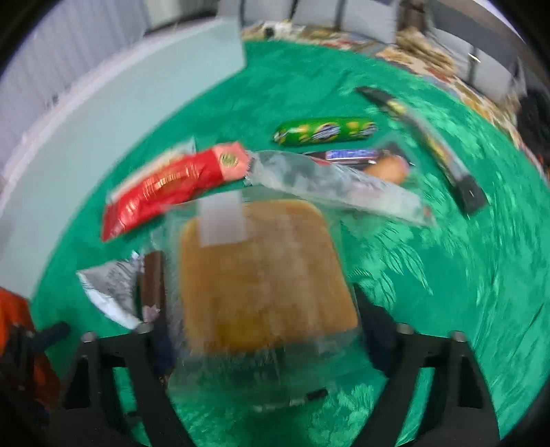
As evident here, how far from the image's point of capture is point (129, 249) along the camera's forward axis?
147mm

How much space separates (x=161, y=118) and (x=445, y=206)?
1.128ft

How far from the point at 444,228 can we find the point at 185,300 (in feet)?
0.64

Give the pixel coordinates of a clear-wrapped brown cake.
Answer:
[264, 274]

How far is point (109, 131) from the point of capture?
7.24 inches

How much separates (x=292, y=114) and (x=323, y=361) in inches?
8.68

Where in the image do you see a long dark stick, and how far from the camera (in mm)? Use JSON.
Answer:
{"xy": [429, 144], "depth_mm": 165}

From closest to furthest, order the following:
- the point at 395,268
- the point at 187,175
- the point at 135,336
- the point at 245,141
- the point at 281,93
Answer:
1. the point at 135,336
2. the point at 395,268
3. the point at 187,175
4. the point at 245,141
5. the point at 281,93

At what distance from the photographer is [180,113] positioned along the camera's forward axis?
227 mm

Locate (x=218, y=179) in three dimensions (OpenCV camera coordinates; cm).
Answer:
(-4.3, -3.9, 16.3)

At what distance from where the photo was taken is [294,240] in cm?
8.9

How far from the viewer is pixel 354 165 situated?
0.504ft

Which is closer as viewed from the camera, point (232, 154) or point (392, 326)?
point (392, 326)

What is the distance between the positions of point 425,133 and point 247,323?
0.765 ft

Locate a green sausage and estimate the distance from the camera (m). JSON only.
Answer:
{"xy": [323, 132], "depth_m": 0.174}

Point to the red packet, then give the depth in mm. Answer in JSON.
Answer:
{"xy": [172, 186], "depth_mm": 152}

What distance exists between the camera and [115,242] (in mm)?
150

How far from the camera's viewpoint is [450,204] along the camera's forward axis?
0.482 feet

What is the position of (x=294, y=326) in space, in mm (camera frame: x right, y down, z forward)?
(8, 37, 74)

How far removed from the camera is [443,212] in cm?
14.4
